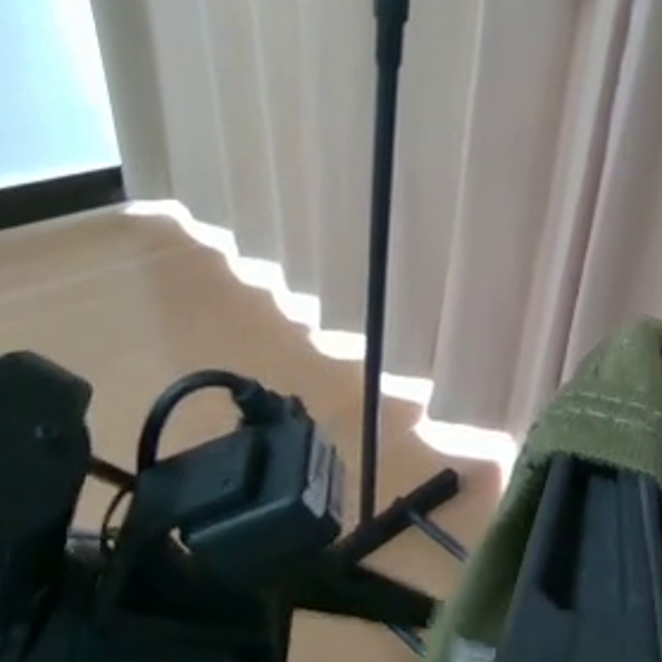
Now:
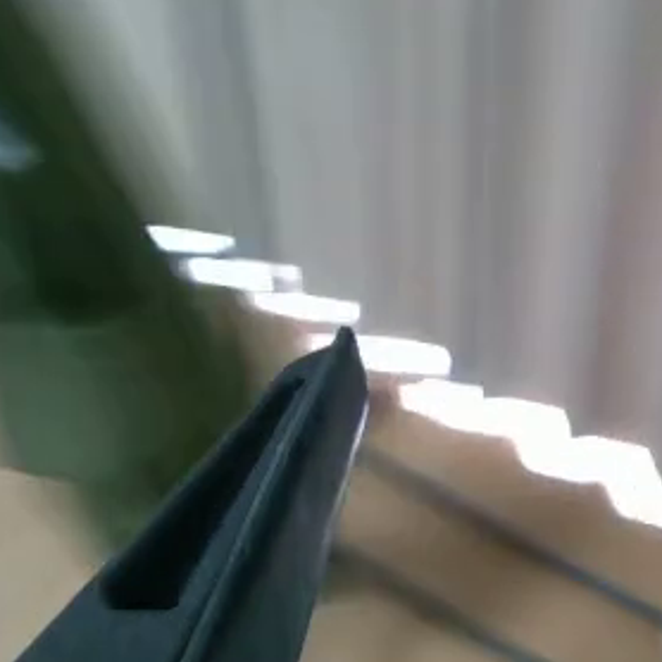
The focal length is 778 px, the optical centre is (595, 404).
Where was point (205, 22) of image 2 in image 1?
[368, 121]
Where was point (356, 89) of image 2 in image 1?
[496, 198]
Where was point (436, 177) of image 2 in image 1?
[557, 287]
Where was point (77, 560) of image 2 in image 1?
hidden
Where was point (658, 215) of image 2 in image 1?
out of view
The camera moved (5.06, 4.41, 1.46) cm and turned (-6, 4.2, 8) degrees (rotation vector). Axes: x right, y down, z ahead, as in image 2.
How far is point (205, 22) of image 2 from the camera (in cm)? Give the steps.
Same point in image 1: (368, 121)
Lens distortion: too large to triangulate
Depth ≈ 101.5 cm
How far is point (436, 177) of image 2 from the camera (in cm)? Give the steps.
Same point in image 1: (557, 287)
Lens distortion: small
With the camera's turn undone = (557, 287) rotated by (6, -4.2, -8) degrees = (476, 212)
Disparity in x = 476 − 436 = 40 px
Pixels from centre = 476 − 595 = -119 px
Depth = (focal length × move right − pixels from centre × move ahead) / disparity = (778 × 5.06 − (-119) × 1.46) / 40 = (3936.68 − (-173.74)) / 40 = 4110.42 / 40 = 102.8 cm
